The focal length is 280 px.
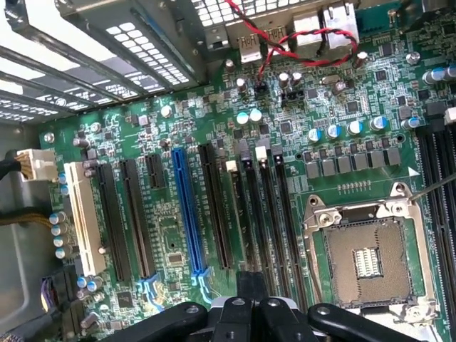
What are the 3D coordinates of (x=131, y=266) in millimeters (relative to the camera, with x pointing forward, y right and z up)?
(217, -75, -71)

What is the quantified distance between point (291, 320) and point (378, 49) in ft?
0.593

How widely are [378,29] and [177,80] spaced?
0.136 m

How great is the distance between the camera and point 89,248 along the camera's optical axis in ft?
0.676

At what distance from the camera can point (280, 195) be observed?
7.62 inches

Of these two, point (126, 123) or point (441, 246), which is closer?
point (441, 246)

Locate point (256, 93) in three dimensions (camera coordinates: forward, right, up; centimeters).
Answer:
(18.8, 1.9, 5.4)

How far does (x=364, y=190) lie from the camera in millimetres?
189

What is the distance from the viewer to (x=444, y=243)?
17.9 centimetres

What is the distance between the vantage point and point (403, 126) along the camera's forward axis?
0.603 feet

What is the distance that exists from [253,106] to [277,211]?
7.6 cm

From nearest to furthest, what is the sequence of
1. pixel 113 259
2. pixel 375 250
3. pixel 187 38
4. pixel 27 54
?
pixel 27 54
pixel 187 38
pixel 375 250
pixel 113 259

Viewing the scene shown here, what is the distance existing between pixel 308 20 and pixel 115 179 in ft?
0.567

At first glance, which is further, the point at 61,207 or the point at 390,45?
the point at 61,207

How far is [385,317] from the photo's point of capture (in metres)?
0.185

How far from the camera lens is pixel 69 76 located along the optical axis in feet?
0.501

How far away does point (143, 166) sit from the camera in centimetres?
21.3

